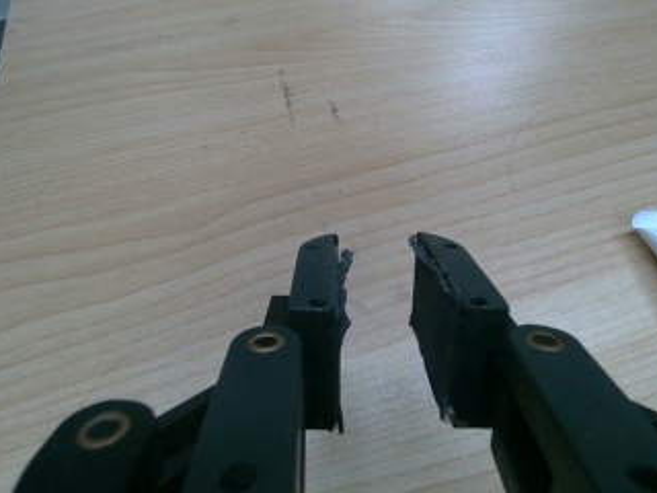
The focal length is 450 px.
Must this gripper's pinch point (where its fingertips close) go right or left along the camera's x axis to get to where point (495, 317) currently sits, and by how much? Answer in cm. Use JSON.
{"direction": "right", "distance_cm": 1.8}

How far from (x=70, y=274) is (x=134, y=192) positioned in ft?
0.144

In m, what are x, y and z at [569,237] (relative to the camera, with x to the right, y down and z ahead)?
(0.094, -0.004, 0.173)

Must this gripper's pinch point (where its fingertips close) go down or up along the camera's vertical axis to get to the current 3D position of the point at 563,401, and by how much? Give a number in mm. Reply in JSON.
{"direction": "down", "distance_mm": 19}

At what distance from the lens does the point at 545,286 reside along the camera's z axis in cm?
16.3

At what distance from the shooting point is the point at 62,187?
0.199 m

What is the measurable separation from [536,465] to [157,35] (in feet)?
0.912

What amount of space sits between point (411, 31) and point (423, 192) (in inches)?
4.50

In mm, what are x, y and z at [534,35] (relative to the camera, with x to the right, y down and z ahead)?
(113, -115, 241)

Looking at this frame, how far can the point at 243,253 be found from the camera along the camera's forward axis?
6.95 inches

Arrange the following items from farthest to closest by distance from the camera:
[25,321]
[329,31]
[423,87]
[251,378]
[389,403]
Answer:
[329,31]
[423,87]
[25,321]
[389,403]
[251,378]

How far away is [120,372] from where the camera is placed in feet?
0.503

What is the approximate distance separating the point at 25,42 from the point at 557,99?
0.296 meters

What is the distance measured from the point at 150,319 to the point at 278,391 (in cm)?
11.7

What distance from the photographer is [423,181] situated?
0.191m

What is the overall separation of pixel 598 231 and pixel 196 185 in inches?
6.58

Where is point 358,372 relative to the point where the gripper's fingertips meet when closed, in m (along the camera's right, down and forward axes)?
(-0.001, 0.040, 0.038)

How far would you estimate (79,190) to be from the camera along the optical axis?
0.199m

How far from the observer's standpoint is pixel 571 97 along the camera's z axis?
0.215 metres

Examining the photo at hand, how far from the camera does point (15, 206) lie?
19.6 cm

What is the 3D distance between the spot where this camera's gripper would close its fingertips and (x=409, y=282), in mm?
59

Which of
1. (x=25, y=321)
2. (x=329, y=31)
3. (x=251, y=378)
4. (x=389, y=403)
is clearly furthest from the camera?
(x=329, y=31)

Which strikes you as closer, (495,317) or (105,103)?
(495,317)

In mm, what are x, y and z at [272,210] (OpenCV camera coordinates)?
(-24, -15, 187)

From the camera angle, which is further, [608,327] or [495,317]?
[608,327]

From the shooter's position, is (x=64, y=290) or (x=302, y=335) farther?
(x=64, y=290)

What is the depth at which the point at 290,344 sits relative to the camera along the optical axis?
0.239 ft
